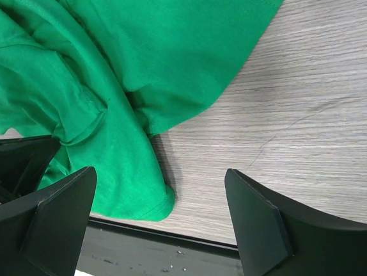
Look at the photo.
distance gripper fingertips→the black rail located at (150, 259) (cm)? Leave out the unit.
23.2
